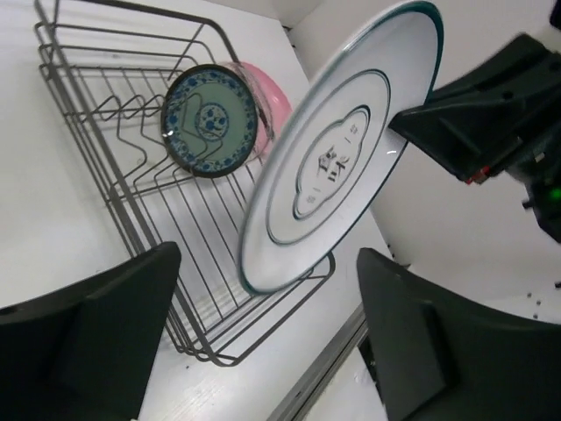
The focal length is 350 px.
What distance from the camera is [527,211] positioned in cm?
77.5

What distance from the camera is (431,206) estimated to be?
2.915ft

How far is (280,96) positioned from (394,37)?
1.927 feet

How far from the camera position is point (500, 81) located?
0.811 feet

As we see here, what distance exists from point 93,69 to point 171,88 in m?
0.101

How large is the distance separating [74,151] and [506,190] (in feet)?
2.804

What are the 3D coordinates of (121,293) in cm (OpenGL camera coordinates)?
(-4.6, -2.3, -9.9)

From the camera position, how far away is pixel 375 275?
123 mm

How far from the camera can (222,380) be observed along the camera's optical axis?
0.437 meters

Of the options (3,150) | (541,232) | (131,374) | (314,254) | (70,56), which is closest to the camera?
(131,374)

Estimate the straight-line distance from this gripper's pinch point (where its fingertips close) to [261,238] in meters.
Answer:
0.037

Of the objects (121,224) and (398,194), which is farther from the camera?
(398,194)

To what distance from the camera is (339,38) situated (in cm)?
90.1

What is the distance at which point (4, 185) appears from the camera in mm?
339

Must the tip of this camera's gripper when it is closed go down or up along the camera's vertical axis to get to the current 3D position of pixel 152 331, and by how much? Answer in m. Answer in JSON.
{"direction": "down", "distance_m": 0.026}

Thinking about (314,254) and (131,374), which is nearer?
(131,374)

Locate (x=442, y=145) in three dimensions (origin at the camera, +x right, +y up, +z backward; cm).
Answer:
(12.4, 5.3, -26.3)

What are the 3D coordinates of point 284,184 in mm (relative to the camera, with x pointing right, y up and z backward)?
(2, 15, -174)

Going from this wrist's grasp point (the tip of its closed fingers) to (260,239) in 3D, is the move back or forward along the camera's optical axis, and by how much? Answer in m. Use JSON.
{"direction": "forward", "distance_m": 0.035}

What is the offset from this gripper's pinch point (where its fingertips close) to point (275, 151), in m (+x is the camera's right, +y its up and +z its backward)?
(0.004, 0.041, 0.013)

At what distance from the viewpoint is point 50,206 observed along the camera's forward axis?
0.363 meters

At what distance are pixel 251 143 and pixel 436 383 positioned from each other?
410 millimetres

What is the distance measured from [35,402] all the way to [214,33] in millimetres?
725

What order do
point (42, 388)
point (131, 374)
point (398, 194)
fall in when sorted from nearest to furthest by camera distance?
point (42, 388) < point (131, 374) < point (398, 194)

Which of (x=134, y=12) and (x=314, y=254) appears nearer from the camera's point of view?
(x=314, y=254)

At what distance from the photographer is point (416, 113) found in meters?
0.236

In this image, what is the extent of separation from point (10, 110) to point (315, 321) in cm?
51.8
